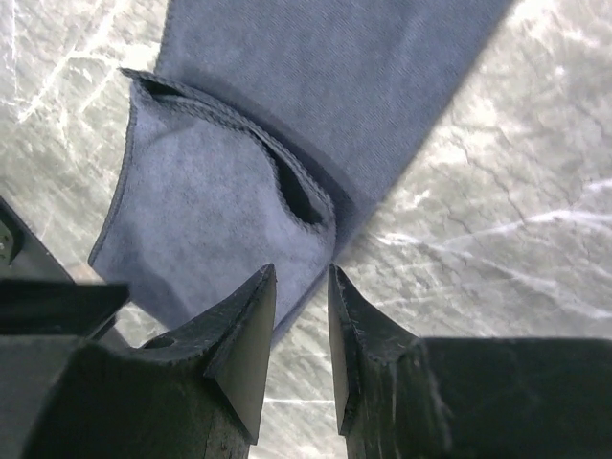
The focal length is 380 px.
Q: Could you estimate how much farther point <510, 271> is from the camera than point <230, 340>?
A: Estimated 0.089 m.
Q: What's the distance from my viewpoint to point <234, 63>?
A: Looks like 0.189 m.
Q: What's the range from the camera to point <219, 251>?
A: It's 0.241 m away.
